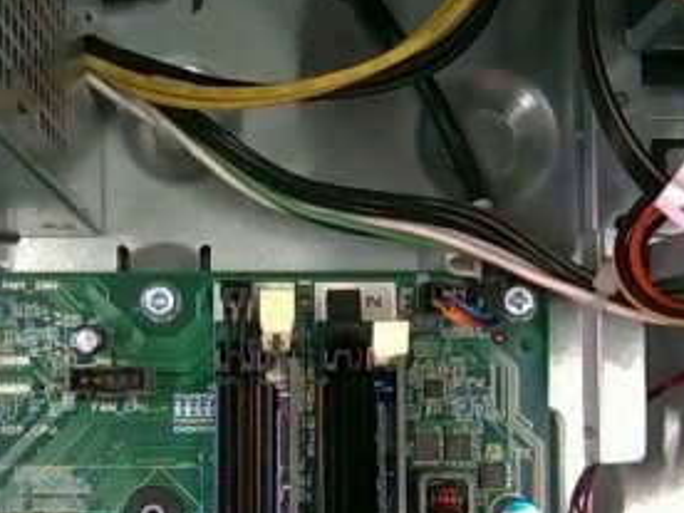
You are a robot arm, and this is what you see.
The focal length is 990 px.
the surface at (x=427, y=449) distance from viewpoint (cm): 19.8
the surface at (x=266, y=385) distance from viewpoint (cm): 19.4
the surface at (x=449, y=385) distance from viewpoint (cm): 20.3
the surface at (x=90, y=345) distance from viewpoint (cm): 19.7
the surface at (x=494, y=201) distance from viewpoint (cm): 21.8
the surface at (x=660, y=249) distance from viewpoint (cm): 18.3
